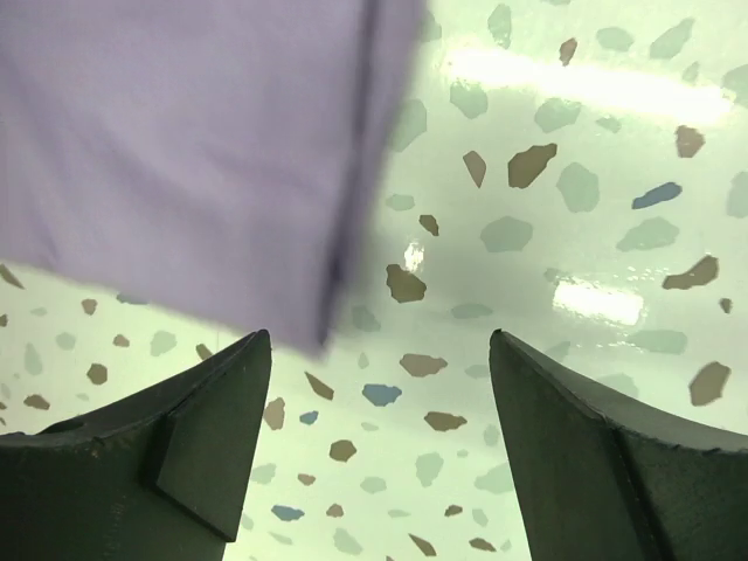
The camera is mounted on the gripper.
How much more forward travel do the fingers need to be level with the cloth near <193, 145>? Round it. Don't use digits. nine centimetres
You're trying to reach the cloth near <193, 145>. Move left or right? left
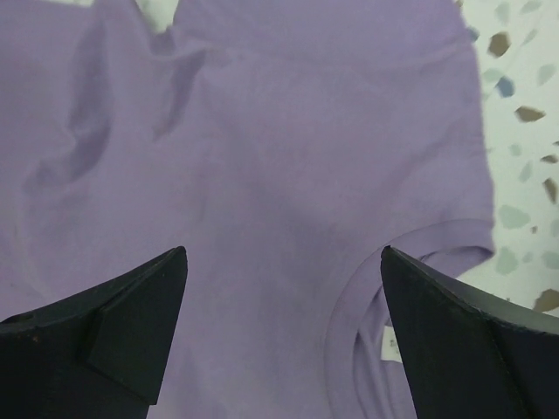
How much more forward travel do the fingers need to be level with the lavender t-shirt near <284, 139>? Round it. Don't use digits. thirteen centimetres
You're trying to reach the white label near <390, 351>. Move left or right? right
